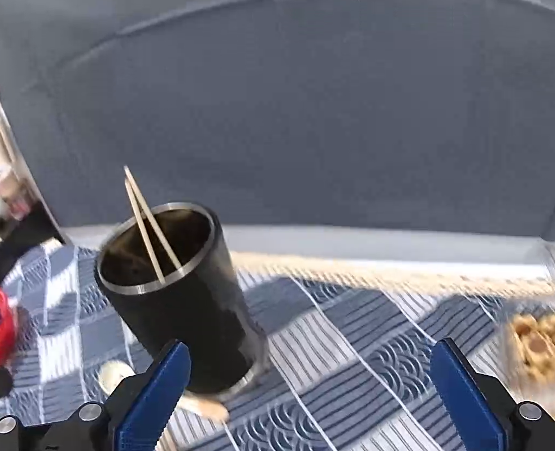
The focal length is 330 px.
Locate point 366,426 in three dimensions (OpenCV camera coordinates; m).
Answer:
(0.074, 0.171, 0.242)

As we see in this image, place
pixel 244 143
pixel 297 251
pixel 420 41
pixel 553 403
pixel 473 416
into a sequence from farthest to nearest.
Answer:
pixel 297 251, pixel 244 143, pixel 420 41, pixel 553 403, pixel 473 416

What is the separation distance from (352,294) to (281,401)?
0.147 meters

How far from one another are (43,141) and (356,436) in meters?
0.643

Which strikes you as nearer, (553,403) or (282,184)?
(553,403)

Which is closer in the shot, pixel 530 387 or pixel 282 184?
pixel 530 387

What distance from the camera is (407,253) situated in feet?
1.320

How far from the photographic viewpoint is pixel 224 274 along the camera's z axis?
0.774ft

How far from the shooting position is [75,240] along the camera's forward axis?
611 mm

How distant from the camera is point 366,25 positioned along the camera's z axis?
276 millimetres

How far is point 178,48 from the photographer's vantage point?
0.337 m

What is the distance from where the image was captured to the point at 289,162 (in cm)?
40.1

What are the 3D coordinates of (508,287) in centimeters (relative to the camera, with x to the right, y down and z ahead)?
(27.3, 6.9, 32.4)

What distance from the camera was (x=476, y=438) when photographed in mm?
65

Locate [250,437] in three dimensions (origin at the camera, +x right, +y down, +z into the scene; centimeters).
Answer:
(-2.8, 18.4, 25.0)

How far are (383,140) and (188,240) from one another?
232 mm

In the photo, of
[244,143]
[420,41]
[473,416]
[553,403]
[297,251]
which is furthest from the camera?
[297,251]

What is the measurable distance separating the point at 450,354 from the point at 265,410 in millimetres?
228

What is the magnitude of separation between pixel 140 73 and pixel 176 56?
0.061 meters

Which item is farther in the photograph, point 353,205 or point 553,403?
point 353,205

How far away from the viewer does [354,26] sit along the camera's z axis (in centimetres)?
28.0

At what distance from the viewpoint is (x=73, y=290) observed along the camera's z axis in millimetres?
442

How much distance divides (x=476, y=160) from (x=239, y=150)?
0.284 meters
